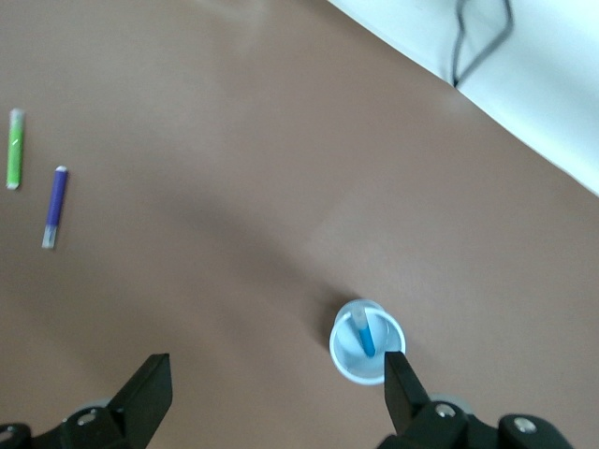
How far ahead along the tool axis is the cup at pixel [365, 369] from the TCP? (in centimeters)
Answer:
I'd say 27.3 cm.
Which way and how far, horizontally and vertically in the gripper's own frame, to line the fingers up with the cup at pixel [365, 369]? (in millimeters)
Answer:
Move the gripper 94 mm right and 154 mm down.
